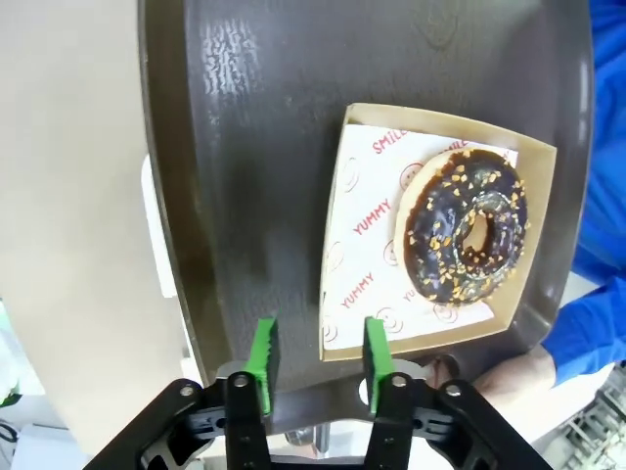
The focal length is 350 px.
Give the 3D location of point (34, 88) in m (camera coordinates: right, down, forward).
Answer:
(-0.305, -0.168, 0.273)

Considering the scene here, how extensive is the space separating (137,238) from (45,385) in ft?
1.04

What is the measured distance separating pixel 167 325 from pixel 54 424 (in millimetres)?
1854

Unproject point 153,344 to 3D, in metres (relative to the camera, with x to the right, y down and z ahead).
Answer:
(-0.218, 0.137, 0.434)

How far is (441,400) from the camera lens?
0.304 feet

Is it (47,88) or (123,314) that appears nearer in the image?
(47,88)

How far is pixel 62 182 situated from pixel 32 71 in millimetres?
135

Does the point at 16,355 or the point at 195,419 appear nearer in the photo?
the point at 195,419

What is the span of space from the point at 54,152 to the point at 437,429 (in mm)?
420

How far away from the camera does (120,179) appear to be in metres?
0.34

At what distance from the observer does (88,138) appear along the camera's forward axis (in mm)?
317

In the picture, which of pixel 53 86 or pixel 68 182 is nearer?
pixel 53 86

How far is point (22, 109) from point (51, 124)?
0.154ft

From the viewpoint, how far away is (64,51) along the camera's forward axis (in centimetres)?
27.0

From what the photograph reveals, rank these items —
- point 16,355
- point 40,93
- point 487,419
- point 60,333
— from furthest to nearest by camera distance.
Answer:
point 16,355 > point 60,333 > point 40,93 > point 487,419

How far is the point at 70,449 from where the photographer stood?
137.4 cm

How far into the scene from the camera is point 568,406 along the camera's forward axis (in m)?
1.09

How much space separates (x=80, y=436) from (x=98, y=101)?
1.798 feet

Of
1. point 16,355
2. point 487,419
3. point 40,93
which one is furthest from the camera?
point 16,355

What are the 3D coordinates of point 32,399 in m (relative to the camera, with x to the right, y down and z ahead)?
(-1.490, 0.827, 1.314)

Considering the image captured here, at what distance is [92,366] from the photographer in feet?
1.38

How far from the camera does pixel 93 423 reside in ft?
1.51

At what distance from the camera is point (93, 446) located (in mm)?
478
